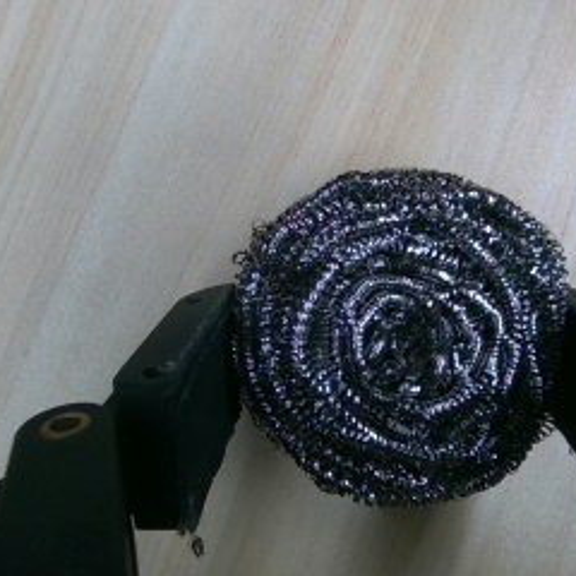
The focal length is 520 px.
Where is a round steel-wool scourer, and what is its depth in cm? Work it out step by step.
Position in the image: (404, 291)
Endpoints: (389, 502), (409, 171)
Size in the image = √((409 − 389)² + (502 − 171)²) = 332 px
Physical size ≈ 5.3 cm
Distance = focal length × physical size ÷ size in the image = 520 × 5.3 ÷ 332 = 8.3 cm
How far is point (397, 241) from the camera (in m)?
0.08
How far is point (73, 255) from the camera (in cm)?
11.5
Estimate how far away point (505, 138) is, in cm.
12.3
